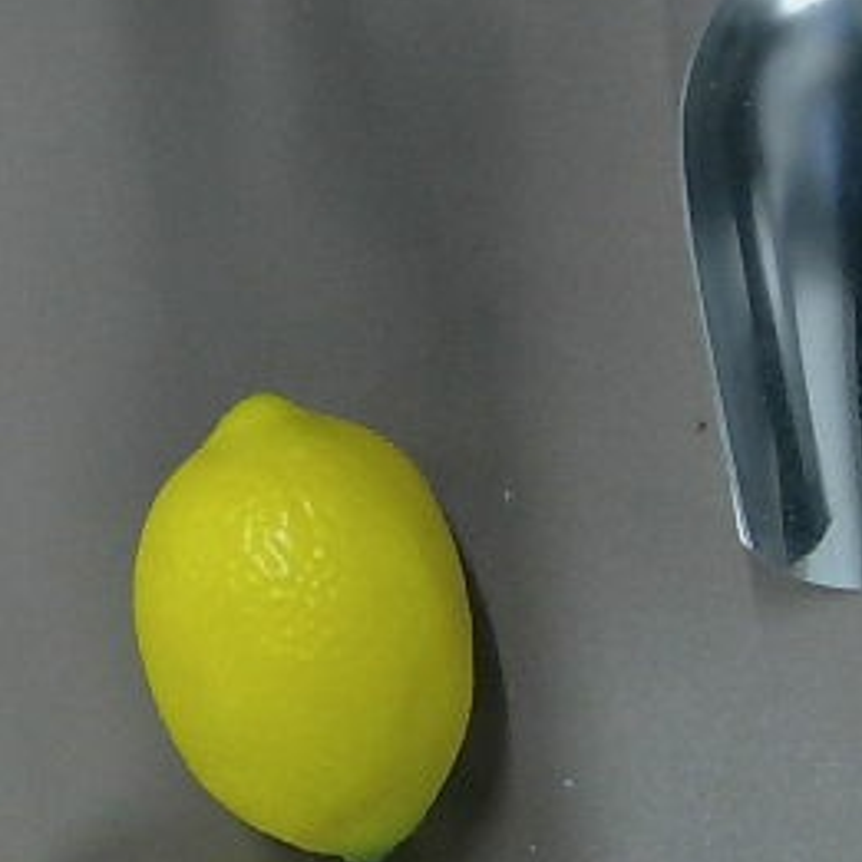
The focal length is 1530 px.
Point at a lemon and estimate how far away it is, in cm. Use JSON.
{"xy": [302, 586], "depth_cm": 28.3}
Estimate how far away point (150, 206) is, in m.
0.353
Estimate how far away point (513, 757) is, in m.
0.340
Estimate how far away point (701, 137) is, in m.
0.303
